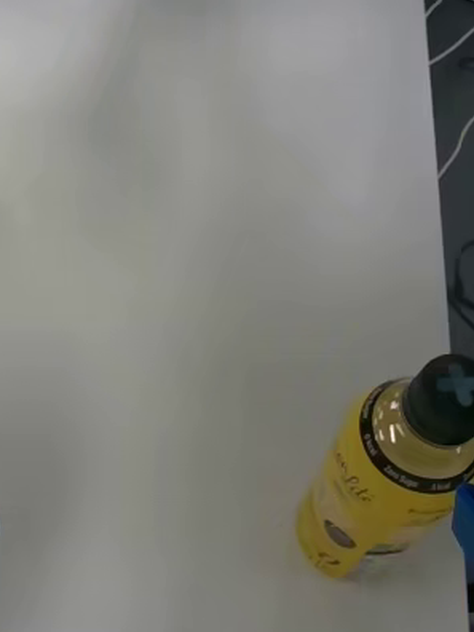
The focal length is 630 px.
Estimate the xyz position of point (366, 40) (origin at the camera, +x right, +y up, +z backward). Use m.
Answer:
(0.148, 0.315, -0.722)

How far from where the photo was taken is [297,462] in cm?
43.3

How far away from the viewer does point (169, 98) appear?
2.110 ft

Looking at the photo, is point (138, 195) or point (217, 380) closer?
point (217, 380)

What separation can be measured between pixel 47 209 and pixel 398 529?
0.40m

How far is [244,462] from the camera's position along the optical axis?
43.1cm

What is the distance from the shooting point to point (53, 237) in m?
0.53

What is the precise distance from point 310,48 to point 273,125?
0.14 meters

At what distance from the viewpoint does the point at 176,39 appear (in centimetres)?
70.3

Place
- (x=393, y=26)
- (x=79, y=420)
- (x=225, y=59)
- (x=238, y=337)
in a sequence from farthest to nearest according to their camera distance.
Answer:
(x=393, y=26) → (x=225, y=59) → (x=238, y=337) → (x=79, y=420)

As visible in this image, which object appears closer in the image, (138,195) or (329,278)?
(329,278)

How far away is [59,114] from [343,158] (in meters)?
0.28

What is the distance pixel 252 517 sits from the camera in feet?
1.34

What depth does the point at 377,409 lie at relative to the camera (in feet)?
0.88

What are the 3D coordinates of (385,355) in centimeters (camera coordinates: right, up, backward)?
(11.5, -3.0, -48.7)

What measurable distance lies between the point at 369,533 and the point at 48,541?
20.7 centimetres

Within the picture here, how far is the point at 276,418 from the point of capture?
0.45 m

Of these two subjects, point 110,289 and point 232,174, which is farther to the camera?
point 232,174

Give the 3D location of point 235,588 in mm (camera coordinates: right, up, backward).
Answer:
(-1, -168, -384)

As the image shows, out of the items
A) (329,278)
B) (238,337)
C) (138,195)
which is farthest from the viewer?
(138,195)

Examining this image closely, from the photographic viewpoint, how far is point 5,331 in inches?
18.76

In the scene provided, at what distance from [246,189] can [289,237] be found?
67mm

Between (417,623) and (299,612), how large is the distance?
0.239 feet
